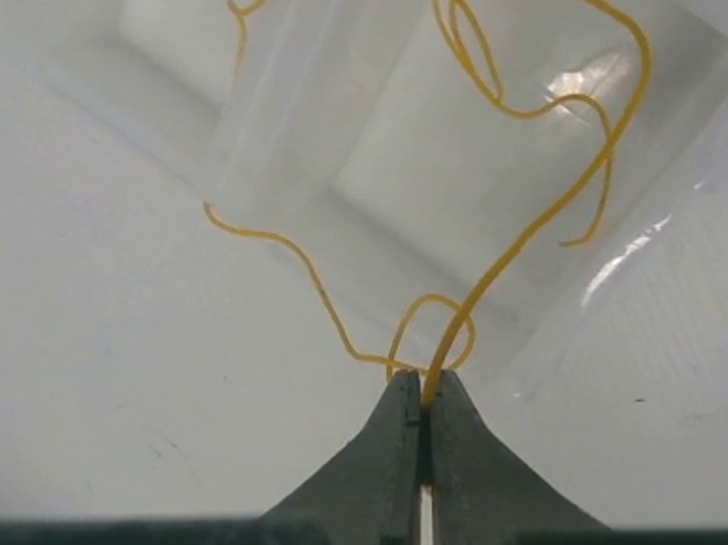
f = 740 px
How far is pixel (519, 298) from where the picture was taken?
11.8 in
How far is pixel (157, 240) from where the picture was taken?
14.9 in
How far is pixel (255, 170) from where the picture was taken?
9.7 in
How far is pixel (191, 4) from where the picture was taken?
12.5 in
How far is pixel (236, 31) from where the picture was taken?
12.3 in
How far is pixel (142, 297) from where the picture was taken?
15.7 in
